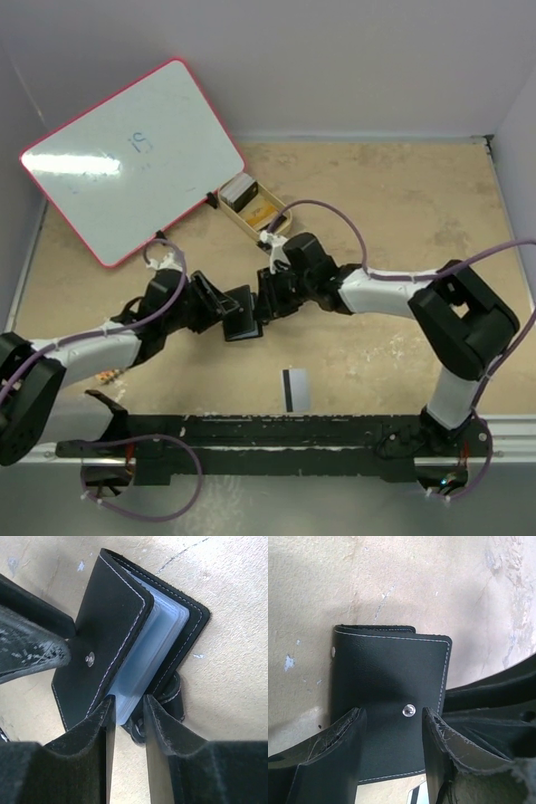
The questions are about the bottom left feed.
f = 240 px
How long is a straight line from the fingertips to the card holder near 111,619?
49 millimetres in a straight line.

